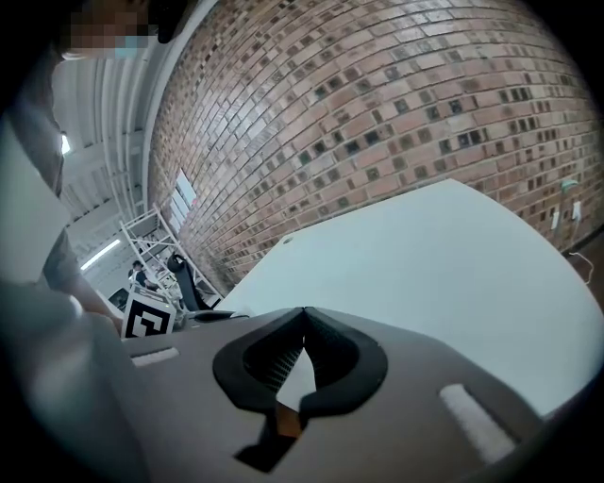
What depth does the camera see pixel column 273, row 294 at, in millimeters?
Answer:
358 mm.
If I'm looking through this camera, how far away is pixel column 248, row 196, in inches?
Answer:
30.3 in.
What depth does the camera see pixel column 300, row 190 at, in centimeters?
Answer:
62.6 cm.
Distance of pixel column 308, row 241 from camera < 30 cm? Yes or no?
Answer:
No.
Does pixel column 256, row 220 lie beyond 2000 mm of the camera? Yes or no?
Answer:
No.
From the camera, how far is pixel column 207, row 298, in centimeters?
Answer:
206.3 cm.
